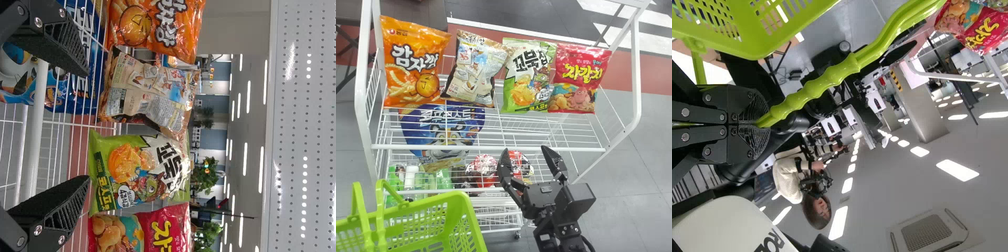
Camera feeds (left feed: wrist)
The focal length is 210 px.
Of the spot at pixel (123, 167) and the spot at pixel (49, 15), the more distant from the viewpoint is the spot at pixel (123, 167).
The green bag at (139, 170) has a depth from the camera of 40.8 centimetres.
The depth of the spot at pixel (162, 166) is 43.5 centimetres.
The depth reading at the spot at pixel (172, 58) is 152.0 centimetres.
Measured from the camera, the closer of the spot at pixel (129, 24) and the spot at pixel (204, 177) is the spot at pixel (129, 24).
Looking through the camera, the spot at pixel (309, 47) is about 44.6 centimetres away.
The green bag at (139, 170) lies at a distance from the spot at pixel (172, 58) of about 125.5 centimetres.
